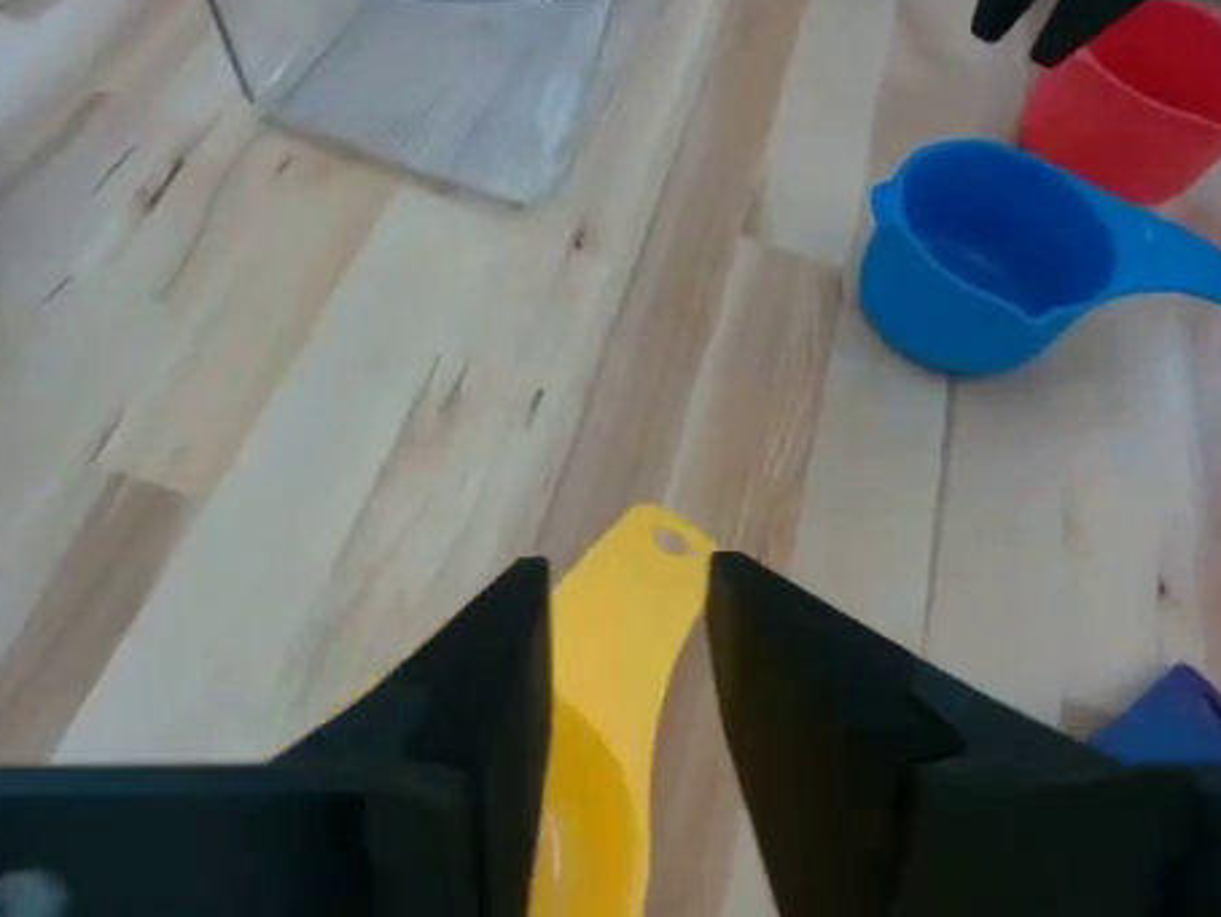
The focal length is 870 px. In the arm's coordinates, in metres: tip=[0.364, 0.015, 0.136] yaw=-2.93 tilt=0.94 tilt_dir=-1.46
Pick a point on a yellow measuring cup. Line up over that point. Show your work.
Yellow measuring cup: at (633, 592)
Going straight down, the gripper lands at: (518, 814)
Offset right in the image ≈ 0.024 m
Offset up in the image ≈ 0.046 m
Image right, in the arm's axes = (cos(yaw), sin(yaw)) = (cos(-2.93), sin(-2.93)) = (-0.978, -0.210)
Image up, in the arm's axes = (-sin(yaw), cos(yaw)) = (0.210, -0.978)
Move = offset right * image right + offset up * image up = 0.024 * (-0.978, -0.210) + 0.046 * (0.210, -0.978) = (-0.014, -0.050) m
Target = tip + move = (0.364, 0.015) + (-0.014, -0.050) = (0.350, -0.035) m
Length of the move = sqrt((-0.014)^2 + (-0.050)^2) = 0.052 m
Already lined up (within 0.02 m)? 0.052 >= 0.02, so no
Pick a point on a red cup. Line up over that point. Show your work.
Red cup: at (1122, 98)
Going straight down, the gripper lands at: (518, 814)
Offset right in the image ≈ 0.226 m
Offset up in the image ≈ 0.253 m
Image right, in the arm's axes = (cos(yaw), sin(yaw)) = (cos(-2.93), sin(-2.93)) = (-0.978, -0.210)
Image up, in the arm's axes = (-sin(yaw), cos(yaw)) = (0.210, -0.978)
Move = offset right * image right + offset up * image up = 0.226 * (-0.978, -0.210) + 0.253 * (0.210, -0.978) = (-0.168, -0.295) m
Target = tip + move = (0.364, 0.015) + (-0.168, -0.295) = (0.196, -0.280) m
Length of the move = sqrt((-0.168)^2 + (-0.295)^2) = 0.339 m
Already lined up (within 0.02 m)? 0.339 >= 0.02, so no
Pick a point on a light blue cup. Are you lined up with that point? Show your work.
Light blue cup: at (1009, 246)
Going straight down, the gripper lands at: (518, 814)
Offset right in the image ≈ 0.184 m
Offset up in the image ≈ 0.203 m
Image right, in the arm's axes = (cos(yaw), sin(yaw)) = (cos(-2.93), sin(-2.93)) = (-0.978, -0.210)
Image up, in the arm's axes = (-sin(yaw), cos(yaw)) = (0.210, -0.978)
Move = offset right * image right + offset up * image up = 0.184 * (-0.978, -0.210) + 0.203 * (0.210, -0.978) = (-0.137, -0.237) m
Target = tip + move = (0.364, 0.015) + (-0.137, -0.237) = (0.227, -0.222) m
Length of the move = sqrt((-0.137)^2 + (-0.237)^2) = 0.274 m
Lined up (within 0.02 m)? 0.274 >= 0.02, so no
